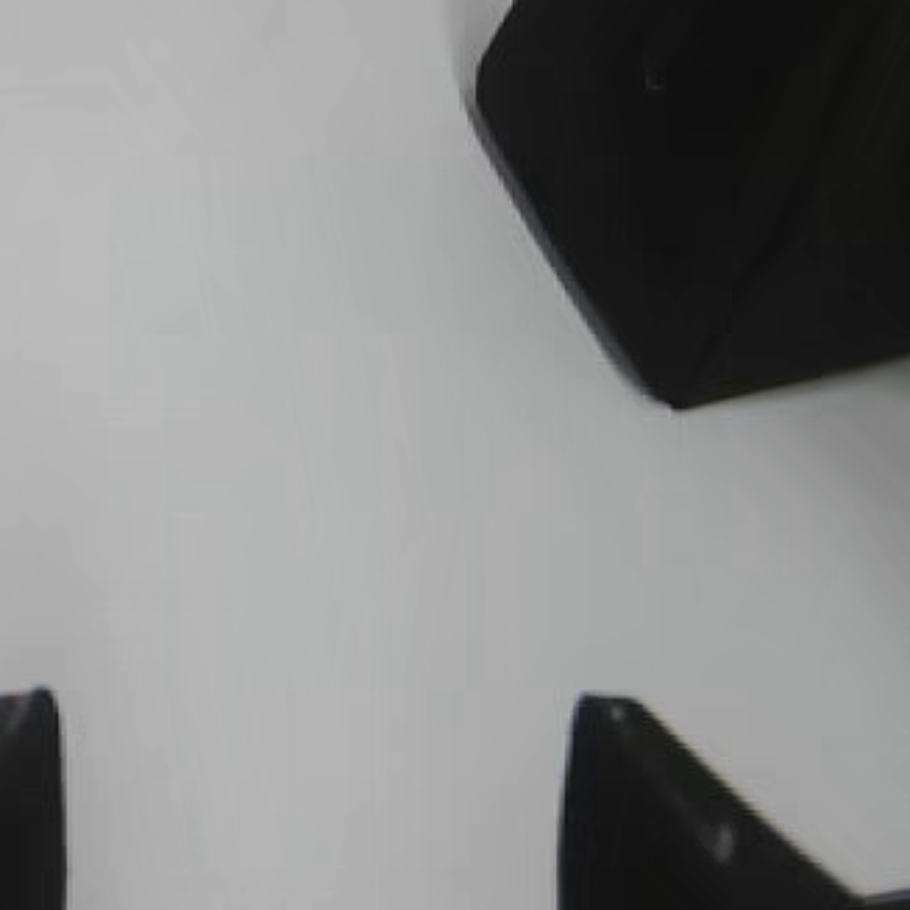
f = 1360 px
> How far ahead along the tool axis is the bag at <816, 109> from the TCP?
That'd be 22.2 centimeters.
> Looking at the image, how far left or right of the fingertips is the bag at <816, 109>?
Estimate: 11.7 centimeters to the right.
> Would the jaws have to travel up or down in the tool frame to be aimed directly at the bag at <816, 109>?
The gripper should go up.
